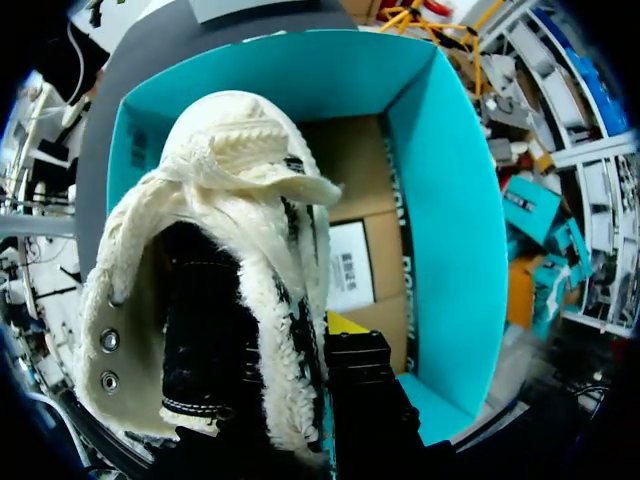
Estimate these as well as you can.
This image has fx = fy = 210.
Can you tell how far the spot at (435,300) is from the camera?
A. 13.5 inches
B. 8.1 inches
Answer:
B. 8.1 inches
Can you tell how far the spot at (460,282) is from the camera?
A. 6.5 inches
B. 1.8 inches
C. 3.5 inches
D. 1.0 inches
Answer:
A. 6.5 inches
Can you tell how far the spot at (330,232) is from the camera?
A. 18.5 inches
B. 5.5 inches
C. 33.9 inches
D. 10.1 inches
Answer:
D. 10.1 inches
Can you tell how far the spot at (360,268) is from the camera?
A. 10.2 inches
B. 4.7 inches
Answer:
A. 10.2 inches
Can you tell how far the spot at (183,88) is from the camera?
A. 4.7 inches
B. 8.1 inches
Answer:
A. 4.7 inches
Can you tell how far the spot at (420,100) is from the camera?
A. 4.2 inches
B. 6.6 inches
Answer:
B. 6.6 inches
